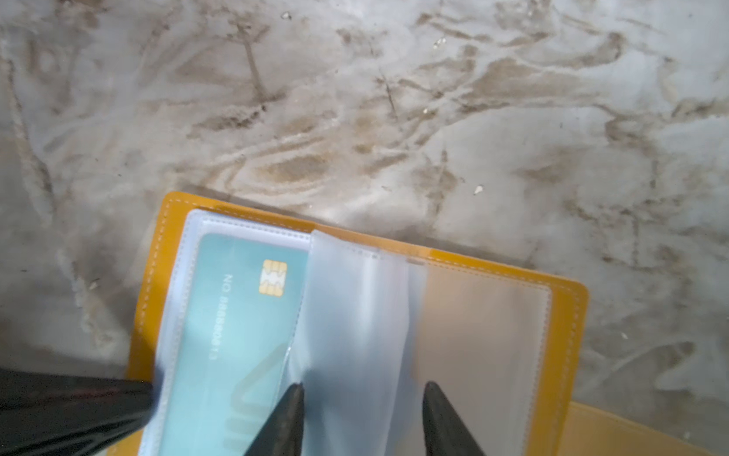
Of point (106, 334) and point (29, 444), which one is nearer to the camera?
point (29, 444)

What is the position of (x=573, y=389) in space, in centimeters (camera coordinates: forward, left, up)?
(11.0, -7.9, -5.7)

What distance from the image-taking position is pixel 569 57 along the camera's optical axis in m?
0.121

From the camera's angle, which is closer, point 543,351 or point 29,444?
point 29,444

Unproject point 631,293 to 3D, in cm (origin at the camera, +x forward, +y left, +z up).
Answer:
(11.3, -10.3, -2.4)

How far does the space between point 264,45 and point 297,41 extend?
0.014 metres

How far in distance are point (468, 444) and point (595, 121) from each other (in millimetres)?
122

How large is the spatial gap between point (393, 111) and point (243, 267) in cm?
8.0

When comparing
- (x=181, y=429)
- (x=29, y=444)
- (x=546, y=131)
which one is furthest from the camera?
(x=546, y=131)

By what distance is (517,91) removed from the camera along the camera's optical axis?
0.120 m

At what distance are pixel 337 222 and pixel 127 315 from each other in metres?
0.087

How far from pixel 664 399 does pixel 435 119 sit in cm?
13.2

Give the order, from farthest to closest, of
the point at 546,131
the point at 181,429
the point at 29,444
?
the point at 546,131 > the point at 181,429 > the point at 29,444

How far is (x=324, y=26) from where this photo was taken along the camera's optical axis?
0.122 meters

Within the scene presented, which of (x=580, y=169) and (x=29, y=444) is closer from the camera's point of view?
(x=29, y=444)

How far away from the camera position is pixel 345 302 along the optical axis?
4.02 inches

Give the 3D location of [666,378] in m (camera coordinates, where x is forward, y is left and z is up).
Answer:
(0.110, -0.114, -0.054)

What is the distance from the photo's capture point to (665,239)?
0.115 meters

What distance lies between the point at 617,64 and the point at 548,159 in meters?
0.047

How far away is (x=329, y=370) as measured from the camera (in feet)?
0.329

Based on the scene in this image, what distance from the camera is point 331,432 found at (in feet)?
0.327

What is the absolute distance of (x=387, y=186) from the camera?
11.6 centimetres

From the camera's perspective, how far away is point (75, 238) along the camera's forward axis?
0.115 m
